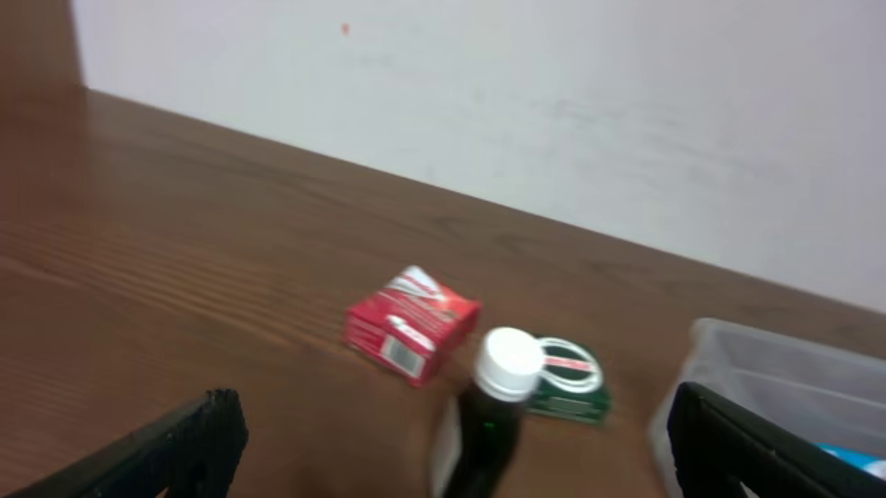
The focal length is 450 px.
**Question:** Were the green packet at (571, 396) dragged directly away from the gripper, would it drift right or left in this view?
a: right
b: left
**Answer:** a

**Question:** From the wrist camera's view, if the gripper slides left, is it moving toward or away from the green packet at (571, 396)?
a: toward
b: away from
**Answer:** b

